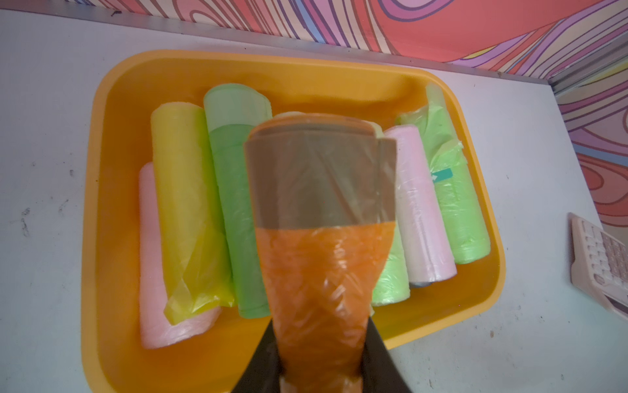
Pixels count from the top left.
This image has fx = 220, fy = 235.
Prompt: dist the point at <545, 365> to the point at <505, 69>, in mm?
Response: Straight-line distance, the point at <545, 365> to the point at <505, 69>: 483 mm.

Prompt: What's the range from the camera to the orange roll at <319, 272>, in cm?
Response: Seen from the camera, the orange roll at <319, 272> lies at a depth of 6.0 cm.

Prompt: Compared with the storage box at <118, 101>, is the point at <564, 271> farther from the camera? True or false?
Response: True.

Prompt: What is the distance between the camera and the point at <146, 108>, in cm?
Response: Looking through the camera, the point at <146, 108> is about 19.7 cm away.

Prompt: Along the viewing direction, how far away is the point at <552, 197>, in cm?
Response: The range from the camera to the point at <552, 197> is 37.7 cm.

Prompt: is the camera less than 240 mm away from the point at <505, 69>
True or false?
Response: False.

